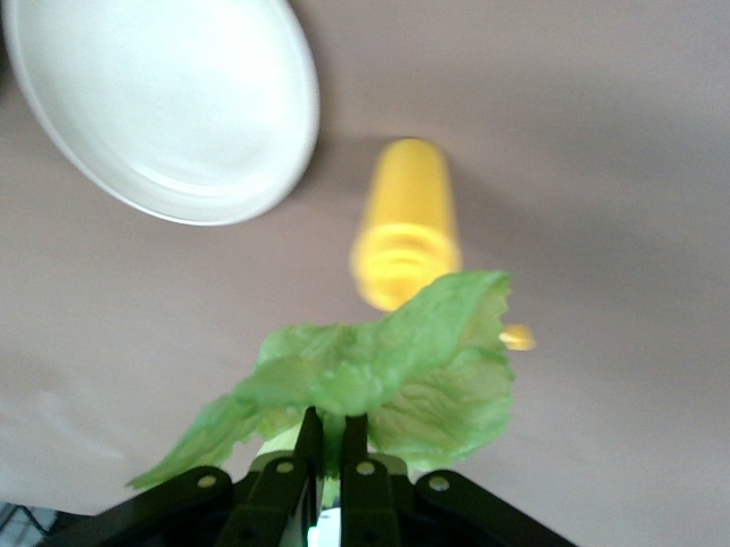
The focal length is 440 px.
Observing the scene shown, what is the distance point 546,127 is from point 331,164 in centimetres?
15.4

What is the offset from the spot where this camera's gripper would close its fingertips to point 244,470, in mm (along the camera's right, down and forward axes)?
(-157, 206, 435)

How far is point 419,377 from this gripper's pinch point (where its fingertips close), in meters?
0.05

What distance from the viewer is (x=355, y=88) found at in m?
0.30

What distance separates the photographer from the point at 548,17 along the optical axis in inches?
10.35

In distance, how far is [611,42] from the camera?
0.27 m

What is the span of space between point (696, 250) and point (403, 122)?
0.25 meters

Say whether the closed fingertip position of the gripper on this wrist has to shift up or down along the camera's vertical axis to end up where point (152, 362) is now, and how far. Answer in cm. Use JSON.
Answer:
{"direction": "down", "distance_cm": 3.8}

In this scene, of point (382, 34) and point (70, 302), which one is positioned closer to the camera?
point (382, 34)

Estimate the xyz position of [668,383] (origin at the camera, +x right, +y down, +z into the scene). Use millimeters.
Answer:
(290, 104, 421)

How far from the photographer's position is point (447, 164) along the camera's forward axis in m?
0.32

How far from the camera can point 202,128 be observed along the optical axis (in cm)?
32.3

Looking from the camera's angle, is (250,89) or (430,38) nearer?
(430,38)

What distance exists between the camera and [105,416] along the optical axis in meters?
0.56

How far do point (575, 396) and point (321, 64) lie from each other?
388 mm

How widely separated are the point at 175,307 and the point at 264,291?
99 mm

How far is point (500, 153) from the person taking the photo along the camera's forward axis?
0.31m

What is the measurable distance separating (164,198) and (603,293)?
367 millimetres

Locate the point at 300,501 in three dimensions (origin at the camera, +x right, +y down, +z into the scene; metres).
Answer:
(-0.016, 0.055, 0.106)

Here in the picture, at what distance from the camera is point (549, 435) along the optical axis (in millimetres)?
486

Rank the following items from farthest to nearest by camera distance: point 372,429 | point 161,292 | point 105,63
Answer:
point 161,292 → point 105,63 → point 372,429

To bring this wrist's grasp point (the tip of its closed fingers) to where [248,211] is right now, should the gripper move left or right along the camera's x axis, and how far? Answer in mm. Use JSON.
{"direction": "left", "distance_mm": 78}

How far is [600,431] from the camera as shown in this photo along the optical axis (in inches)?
18.54

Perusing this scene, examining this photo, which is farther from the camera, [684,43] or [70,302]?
[70,302]

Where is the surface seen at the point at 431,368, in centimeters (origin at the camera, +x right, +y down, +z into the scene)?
(1.9, 2.8, 13.3)

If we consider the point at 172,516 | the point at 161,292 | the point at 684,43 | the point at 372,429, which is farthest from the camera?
the point at 161,292

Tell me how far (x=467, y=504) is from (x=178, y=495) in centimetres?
6.8
